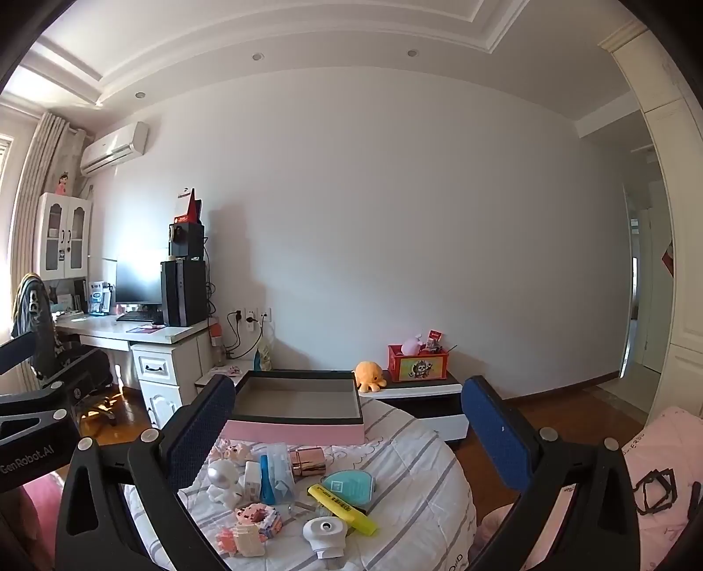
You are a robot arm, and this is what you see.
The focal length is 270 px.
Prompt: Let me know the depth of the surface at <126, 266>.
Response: 1.42 metres.

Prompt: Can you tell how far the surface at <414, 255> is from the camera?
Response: 1.62 metres.

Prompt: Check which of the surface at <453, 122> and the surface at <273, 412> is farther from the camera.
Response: The surface at <453, 122>.

